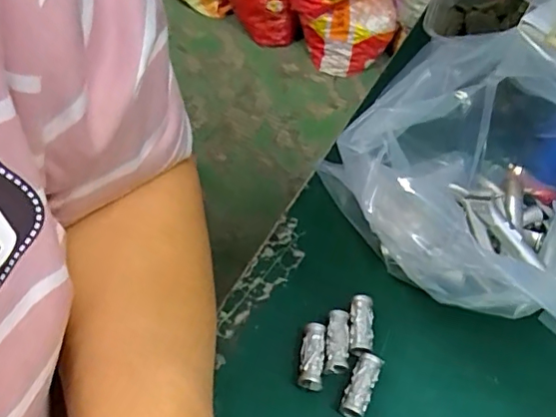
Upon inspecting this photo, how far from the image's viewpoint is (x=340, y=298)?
304mm

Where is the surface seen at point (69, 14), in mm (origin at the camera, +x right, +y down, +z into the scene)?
(-71, -66, 199)

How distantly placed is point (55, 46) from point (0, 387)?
0.116 metres

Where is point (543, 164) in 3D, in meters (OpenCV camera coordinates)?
(0.167, -0.028, 0.339)

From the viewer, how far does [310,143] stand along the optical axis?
158.0 cm

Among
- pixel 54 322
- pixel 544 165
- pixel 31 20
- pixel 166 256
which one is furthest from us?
pixel 544 165

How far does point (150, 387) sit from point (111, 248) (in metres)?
0.068

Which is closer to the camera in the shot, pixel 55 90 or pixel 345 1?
pixel 55 90

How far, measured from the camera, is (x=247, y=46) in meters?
1.985

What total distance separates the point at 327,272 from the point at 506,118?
13.8 centimetres

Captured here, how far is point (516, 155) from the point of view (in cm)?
34.6

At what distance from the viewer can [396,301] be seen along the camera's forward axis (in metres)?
0.302

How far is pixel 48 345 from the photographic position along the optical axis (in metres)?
0.213

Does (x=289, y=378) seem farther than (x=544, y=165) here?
No

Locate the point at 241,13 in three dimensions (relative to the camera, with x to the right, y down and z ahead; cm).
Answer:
(-13.2, -72.2, 210.8)

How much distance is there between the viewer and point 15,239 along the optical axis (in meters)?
0.192

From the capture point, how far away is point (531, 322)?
0.297 meters

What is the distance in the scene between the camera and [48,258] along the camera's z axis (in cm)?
20.4

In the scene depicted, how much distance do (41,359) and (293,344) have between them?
0.126 metres

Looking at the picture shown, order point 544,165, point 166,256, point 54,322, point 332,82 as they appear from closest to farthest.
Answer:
1. point 54,322
2. point 166,256
3. point 544,165
4. point 332,82

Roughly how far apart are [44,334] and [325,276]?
0.158 meters

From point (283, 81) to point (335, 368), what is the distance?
1639 millimetres

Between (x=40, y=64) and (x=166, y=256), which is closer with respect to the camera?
(x=40, y=64)
